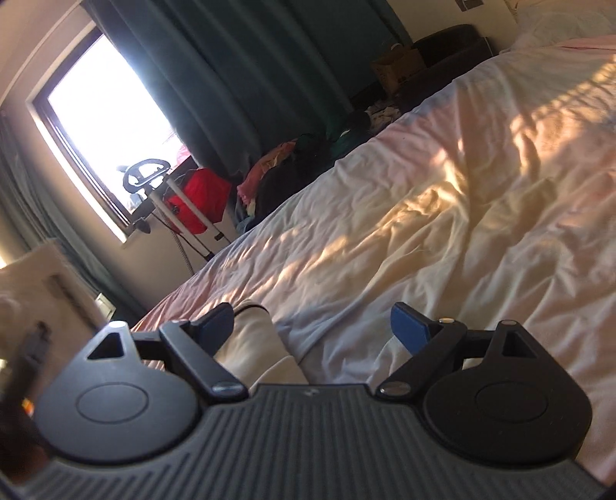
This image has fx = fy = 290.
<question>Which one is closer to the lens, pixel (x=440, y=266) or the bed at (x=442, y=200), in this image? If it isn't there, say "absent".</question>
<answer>Pixel (x=440, y=266)</answer>
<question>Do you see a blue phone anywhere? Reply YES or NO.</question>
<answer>NO</answer>
